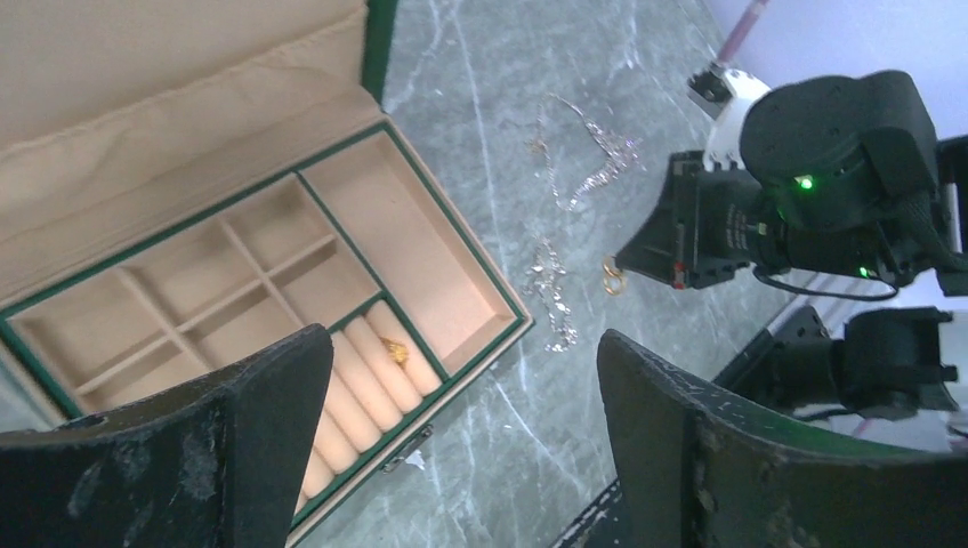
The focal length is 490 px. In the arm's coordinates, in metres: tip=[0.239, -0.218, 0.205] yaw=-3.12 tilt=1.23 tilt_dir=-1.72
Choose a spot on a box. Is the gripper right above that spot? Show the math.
Box: at (226, 214)
Where the gripper would land: (354, 377)
Gap right in the picture: about -0.076 m
Gap up in the picture: about 0.080 m
Picture right, in the arm's axes = (cos(yaw), sin(yaw)) = (cos(-3.12), sin(-3.12)) = (-1.000, -0.022)
Picture up, in the arm's axes = (-sin(yaw), cos(yaw)) = (0.022, -1.000)
Move = gap right * picture right + gap up * picture up = -0.076 * (-1.000, -0.022) + 0.080 * (0.022, -1.000) = (0.078, -0.078) m
Goal = tip + move = (0.239, -0.218) + (0.078, -0.078) = (0.317, -0.296) m
Length of the move = sqrt(0.078^2 + (-0.078)^2) = 0.110 m
Lined up (within 0.02 m)? 0.110 >= 0.02, so no
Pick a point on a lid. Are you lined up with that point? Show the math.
Lid: at (172, 96)
Where the gripper would land: (354, 377)
Gap right in the picture: about -0.103 m
Gap up in the picture: about 0.111 m
Picture right, in the arm's axes = (cos(yaw), sin(yaw)) = (cos(-3.12), sin(-3.12)) = (-1.000, -0.022)
Picture up, in the arm's axes = (-sin(yaw), cos(yaw)) = (0.022, -1.000)
Move = gap right * picture right + gap up * picture up = -0.103 * (-1.000, -0.022) + 0.111 * (0.022, -1.000) = (0.105, -0.109) m
Goal = tip + move = (0.239, -0.218) + (0.105, -0.109) = (0.344, -0.327) m
Length of the move = sqrt(0.105^2 + (-0.109)^2) = 0.151 m
Lined up (within 0.02 m)? 0.151 >= 0.02, so no
